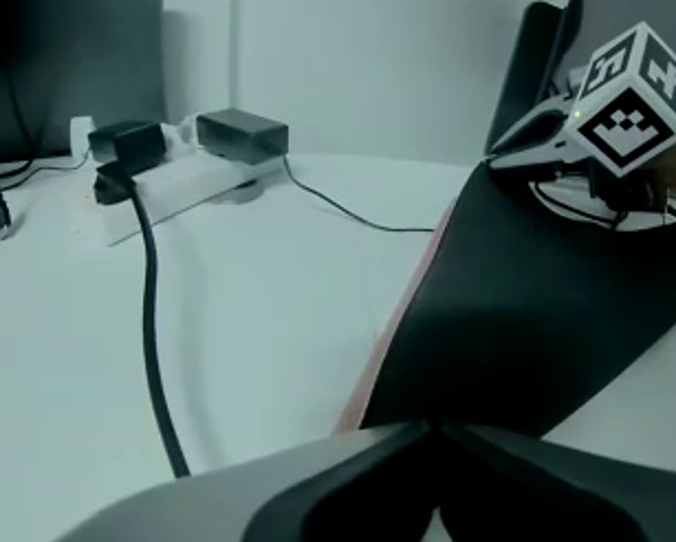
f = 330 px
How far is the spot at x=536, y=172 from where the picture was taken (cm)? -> 26.9 centimetres
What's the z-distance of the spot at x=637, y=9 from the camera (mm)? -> 216 millimetres
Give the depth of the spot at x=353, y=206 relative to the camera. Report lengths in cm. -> 34.2 centimetres
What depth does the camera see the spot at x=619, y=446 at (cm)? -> 13.3 centimetres
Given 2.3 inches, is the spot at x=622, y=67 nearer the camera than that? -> No
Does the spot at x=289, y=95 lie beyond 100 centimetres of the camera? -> No
